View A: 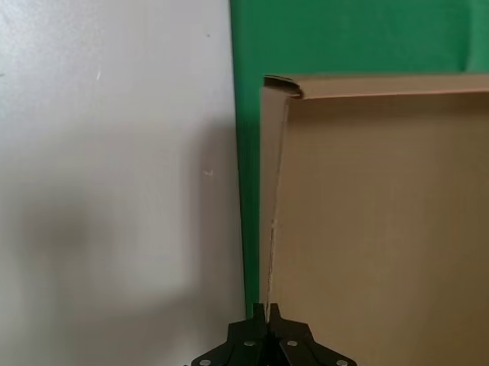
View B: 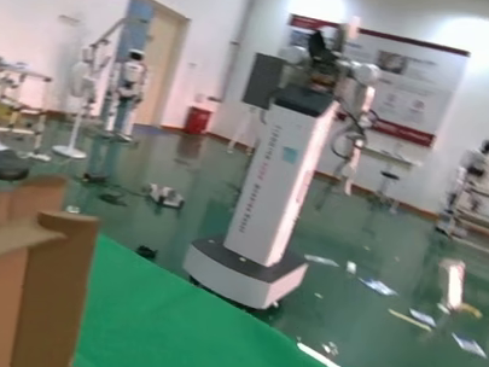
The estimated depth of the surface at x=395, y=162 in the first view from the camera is 24 cm.
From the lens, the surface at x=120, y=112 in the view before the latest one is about 24 cm away.
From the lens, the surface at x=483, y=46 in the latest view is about 741 cm away.
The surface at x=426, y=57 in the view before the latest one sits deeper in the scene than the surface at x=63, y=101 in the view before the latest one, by 15 cm.
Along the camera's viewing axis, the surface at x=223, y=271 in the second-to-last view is 29 cm out.
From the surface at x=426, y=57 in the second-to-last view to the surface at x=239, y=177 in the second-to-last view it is 22 cm.
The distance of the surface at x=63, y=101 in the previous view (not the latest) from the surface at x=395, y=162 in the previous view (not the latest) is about 20 cm.
